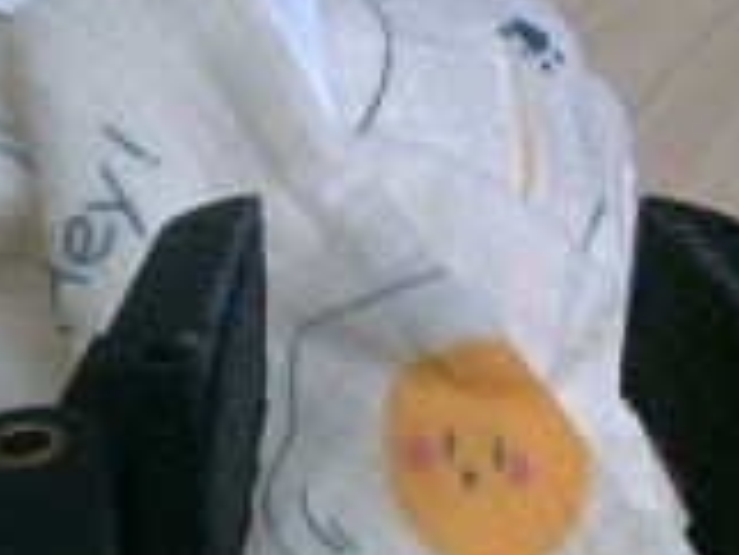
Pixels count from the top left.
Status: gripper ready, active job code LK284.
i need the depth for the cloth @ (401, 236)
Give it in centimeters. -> 15.3cm
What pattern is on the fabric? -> Cartoon fried egg, lettering and dark lines
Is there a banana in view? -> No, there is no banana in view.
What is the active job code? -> LK284
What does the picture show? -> A crumpled, printed off-white cloth lies on a light wood-look surface between two black gripper jaws.
